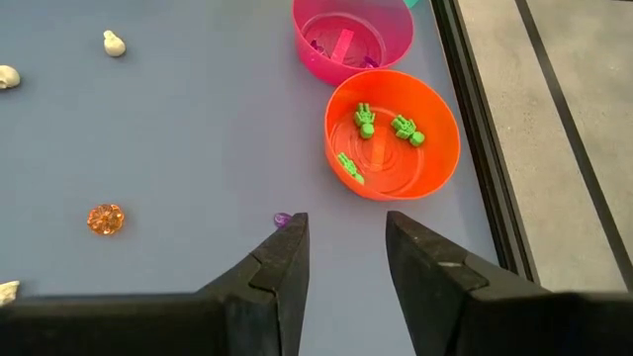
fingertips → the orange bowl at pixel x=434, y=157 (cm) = 21.2
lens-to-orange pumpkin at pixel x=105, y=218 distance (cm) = 24.0
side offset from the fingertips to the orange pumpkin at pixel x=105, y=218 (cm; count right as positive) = -16.8
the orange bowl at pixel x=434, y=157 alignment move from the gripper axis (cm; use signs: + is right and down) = 9.8, 3.1
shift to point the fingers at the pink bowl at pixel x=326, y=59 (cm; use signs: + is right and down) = 0.0, -5.2
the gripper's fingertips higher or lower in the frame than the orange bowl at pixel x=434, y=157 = lower
